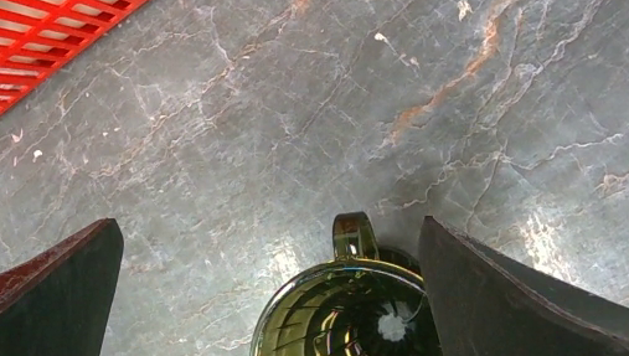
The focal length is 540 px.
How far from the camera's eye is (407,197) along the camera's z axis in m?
0.312

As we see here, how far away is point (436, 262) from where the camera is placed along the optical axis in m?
0.136

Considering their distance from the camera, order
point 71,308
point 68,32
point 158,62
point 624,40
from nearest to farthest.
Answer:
point 71,308 → point 624,40 → point 68,32 → point 158,62

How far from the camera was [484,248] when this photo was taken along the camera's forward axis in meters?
0.120

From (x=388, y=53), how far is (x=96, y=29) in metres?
0.195

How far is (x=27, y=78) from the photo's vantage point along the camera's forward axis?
0.356 metres

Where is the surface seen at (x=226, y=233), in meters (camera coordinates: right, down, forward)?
(-0.058, 0.036, 0.345)

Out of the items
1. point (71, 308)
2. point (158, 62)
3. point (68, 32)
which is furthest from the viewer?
point (158, 62)

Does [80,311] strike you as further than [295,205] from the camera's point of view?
No

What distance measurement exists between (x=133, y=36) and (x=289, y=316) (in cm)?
22.7

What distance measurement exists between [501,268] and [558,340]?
2.8cm

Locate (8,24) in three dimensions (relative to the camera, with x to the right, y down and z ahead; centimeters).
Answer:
(-17.6, -8.8, 29.2)

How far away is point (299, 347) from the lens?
27.2 cm

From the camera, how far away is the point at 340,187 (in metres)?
0.323

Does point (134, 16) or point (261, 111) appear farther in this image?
point (134, 16)

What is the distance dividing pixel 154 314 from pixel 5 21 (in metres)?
0.207

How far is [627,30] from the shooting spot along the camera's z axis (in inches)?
10.97

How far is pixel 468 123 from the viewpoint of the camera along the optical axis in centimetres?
30.1

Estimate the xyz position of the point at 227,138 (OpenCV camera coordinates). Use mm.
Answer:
(-57, -26, 344)

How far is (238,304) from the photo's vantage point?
344mm

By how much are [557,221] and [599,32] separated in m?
0.099

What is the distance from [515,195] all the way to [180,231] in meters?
0.209

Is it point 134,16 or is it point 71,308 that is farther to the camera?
point 134,16
